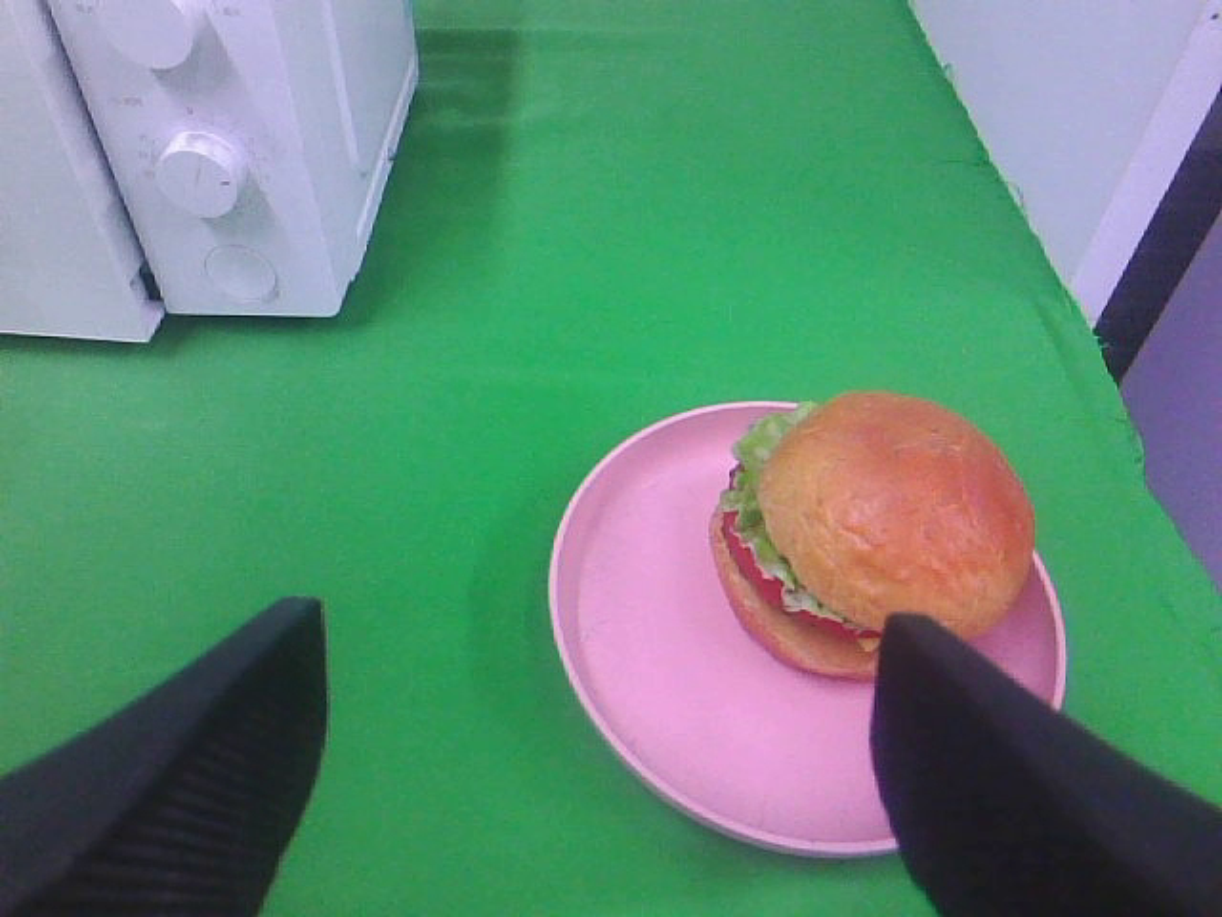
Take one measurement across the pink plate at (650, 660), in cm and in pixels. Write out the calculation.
Real size ≈ 18.3 cm
Edges: (646, 429), (766, 846)
Size in pixels = √((766 - 646)² + (846 - 429)²) = 434 px
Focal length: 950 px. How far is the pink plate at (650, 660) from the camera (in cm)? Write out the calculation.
Depth = focal length × real size / size in pixels = 950 × 18.3 / 434 = 40.1 cm
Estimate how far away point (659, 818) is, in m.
0.347
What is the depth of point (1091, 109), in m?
0.547
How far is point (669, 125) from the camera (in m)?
0.694
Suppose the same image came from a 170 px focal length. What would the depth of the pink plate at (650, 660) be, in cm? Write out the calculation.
Depth = focal length × real size / size in pixels = 170 × 18.3 / 434 = 7.2 cm
